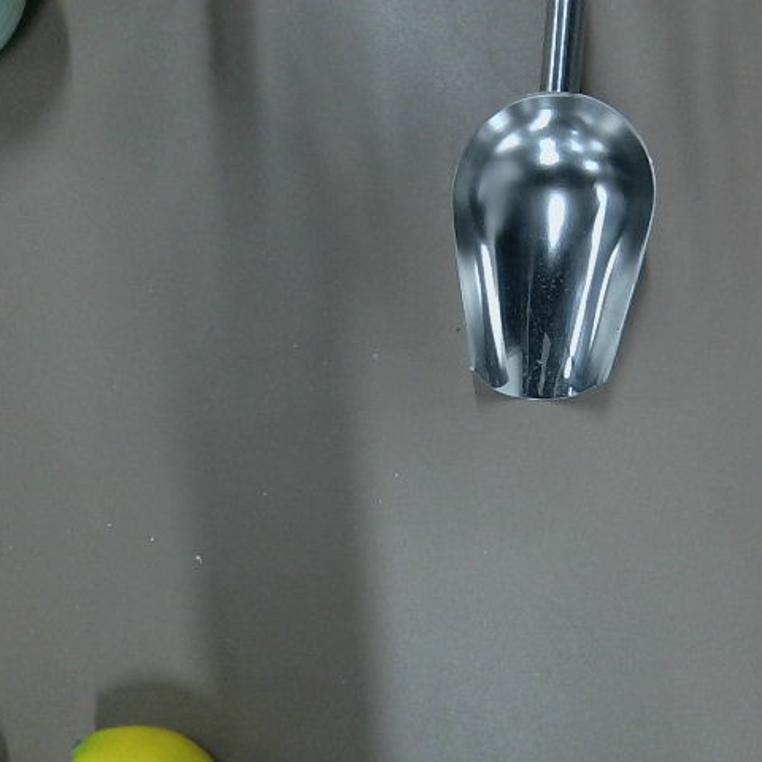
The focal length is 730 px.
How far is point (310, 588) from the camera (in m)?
0.384
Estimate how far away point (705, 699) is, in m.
0.377
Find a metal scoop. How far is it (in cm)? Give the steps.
Position in the image: (551, 202)
Opposite edges: (454, 199), (653, 199)
Span in pixels = 653 - 454 = 199 px
Physical span ≈ 9.3 cm
Distance = focal length * physical span / span in pixels = 730 * 9.3 / 199 = 34.1 cm
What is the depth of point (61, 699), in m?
0.387
